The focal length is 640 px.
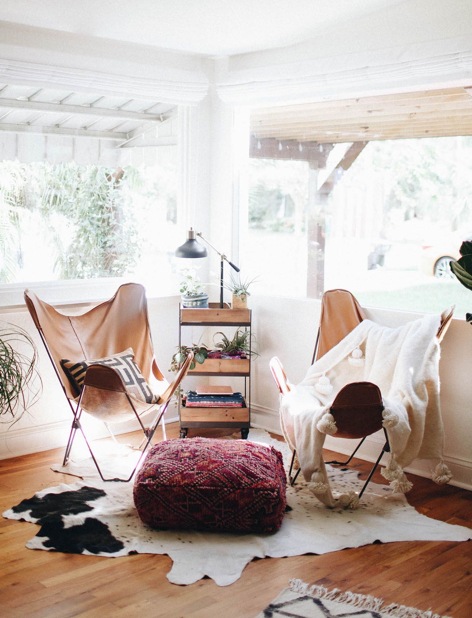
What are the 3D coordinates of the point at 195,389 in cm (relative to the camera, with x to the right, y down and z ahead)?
(-28, 56, 447)

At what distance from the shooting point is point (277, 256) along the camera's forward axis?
443 cm

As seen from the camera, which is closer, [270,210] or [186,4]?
[186,4]

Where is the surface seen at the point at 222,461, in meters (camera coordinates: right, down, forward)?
(-0.06, 0.70, 2.94)

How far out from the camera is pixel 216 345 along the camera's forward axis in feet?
14.3

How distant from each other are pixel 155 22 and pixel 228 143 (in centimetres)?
108

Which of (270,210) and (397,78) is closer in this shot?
(397,78)

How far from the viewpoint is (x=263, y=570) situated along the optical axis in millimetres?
2594

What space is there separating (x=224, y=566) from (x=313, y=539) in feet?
1.47

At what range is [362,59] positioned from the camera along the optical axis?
367cm

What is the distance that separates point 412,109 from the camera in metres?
3.70

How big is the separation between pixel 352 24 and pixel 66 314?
2443 mm

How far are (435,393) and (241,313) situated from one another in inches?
53.6

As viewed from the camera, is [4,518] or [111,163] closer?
[4,518]

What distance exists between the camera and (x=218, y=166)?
4613mm

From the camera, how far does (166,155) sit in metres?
4.53

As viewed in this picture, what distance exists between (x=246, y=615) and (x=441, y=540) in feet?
3.45

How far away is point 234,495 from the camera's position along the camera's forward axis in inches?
111

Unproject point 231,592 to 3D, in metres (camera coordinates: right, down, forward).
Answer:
(-0.02, 1.07, 2.44)

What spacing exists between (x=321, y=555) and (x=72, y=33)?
3.22 m

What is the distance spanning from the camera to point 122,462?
372cm
